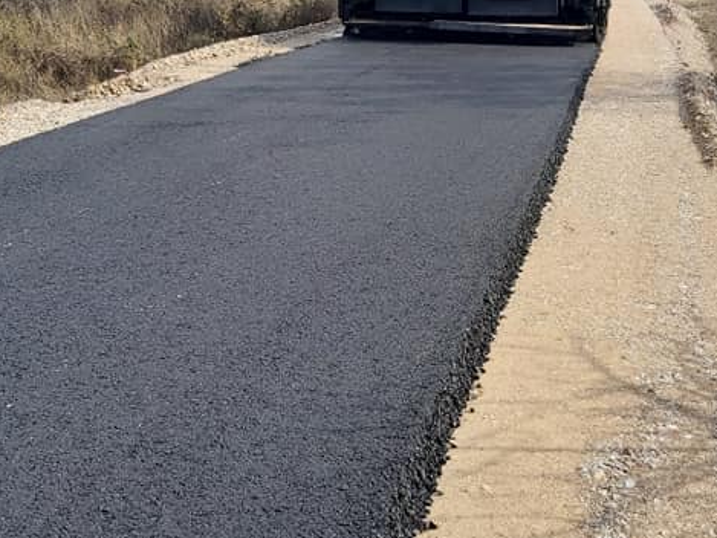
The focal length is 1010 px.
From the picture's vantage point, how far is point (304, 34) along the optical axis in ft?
43.7

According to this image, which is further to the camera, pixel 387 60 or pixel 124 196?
pixel 387 60

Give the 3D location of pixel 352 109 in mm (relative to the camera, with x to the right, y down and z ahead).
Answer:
(-46, -1277, 8016)

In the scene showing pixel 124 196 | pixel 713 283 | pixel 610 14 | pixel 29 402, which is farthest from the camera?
pixel 610 14

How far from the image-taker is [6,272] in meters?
4.54

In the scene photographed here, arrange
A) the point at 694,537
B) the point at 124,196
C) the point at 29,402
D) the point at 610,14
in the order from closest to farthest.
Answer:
1. the point at 694,537
2. the point at 29,402
3. the point at 124,196
4. the point at 610,14

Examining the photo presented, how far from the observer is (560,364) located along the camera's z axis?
3.68m

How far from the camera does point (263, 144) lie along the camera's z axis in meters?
6.83

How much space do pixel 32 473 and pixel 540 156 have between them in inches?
173

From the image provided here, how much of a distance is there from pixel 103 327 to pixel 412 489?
1583 mm

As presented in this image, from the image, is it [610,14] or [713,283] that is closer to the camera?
[713,283]

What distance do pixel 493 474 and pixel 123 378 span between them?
52.3 inches

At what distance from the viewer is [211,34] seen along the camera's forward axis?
13.8m

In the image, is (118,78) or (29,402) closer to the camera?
(29,402)

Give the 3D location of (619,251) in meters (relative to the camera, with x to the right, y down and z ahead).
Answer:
(1.28, -0.09, 4.86)

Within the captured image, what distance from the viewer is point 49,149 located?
684cm

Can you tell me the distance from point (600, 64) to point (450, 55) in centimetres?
164

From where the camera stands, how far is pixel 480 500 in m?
2.85

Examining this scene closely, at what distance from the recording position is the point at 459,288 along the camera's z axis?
4343 millimetres

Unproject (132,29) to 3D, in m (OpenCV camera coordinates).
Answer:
(-2.82, -3.00, 12.66)

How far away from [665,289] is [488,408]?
4.71 feet

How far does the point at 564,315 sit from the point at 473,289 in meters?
0.43

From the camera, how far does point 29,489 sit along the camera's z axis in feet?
9.51
